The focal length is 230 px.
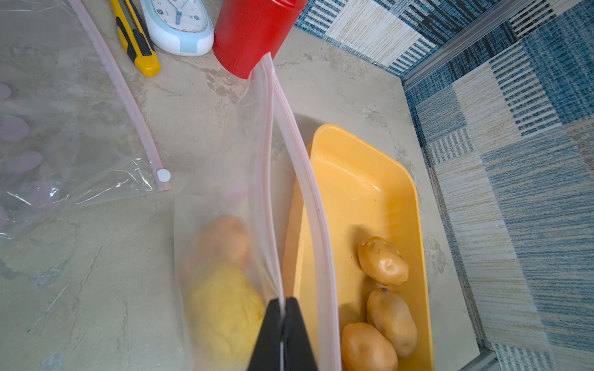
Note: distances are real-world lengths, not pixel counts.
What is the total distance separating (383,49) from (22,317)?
0.83m

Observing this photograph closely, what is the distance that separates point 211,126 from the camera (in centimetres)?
33.3

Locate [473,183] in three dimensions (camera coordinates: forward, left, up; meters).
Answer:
(0.621, -0.459, 0.004)

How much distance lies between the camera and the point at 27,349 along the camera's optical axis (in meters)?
0.18

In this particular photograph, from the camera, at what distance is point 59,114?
0.772 feet

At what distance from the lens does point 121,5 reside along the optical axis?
0.30 metres

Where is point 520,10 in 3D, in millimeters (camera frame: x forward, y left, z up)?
(563, -524, 385)

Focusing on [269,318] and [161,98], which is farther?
[161,98]

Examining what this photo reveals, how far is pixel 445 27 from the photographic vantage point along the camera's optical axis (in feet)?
2.06

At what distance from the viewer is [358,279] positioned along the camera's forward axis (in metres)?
0.39

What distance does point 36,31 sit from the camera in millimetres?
246

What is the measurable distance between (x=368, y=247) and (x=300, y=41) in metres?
0.45

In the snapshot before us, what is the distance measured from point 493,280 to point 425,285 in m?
0.33

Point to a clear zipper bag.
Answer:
(222, 204)

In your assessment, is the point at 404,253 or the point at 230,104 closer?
the point at 230,104

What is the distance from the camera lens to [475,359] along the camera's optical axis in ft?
1.72

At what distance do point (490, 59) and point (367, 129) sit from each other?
1.207 feet

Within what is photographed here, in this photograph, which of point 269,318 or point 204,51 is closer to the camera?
point 269,318
